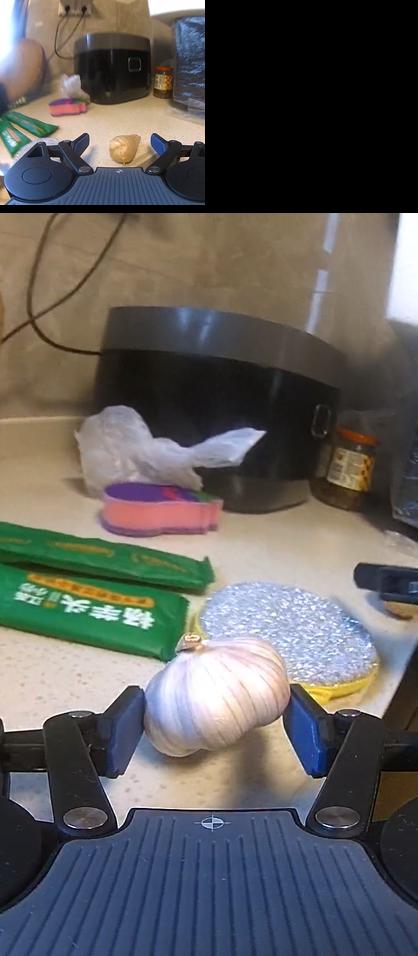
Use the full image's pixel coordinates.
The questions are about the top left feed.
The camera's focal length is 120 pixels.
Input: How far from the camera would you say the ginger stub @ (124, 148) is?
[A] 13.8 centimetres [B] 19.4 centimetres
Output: A
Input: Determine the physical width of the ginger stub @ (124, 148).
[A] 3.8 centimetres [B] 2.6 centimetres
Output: A
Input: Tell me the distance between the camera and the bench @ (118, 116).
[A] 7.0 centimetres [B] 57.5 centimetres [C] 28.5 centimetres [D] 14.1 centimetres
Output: C
